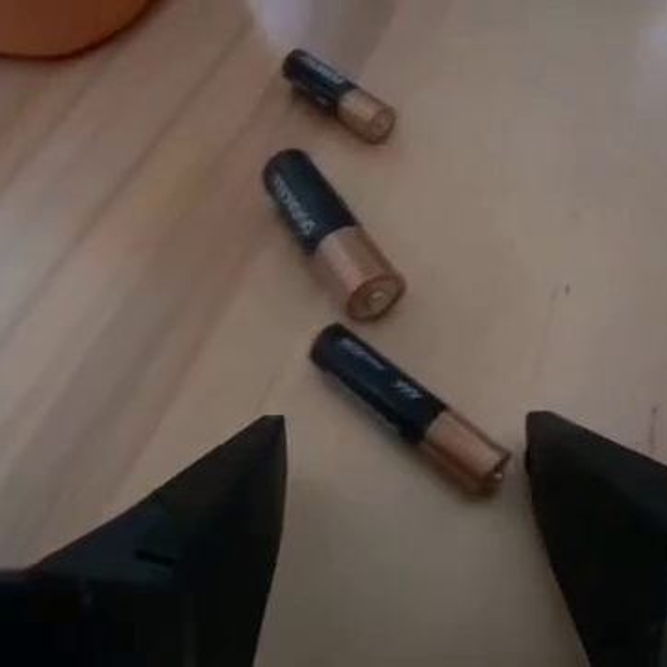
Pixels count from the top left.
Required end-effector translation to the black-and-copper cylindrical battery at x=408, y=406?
0.2 centimeters to the right, 0.7 centimeters up and 0.1 centimeters forward
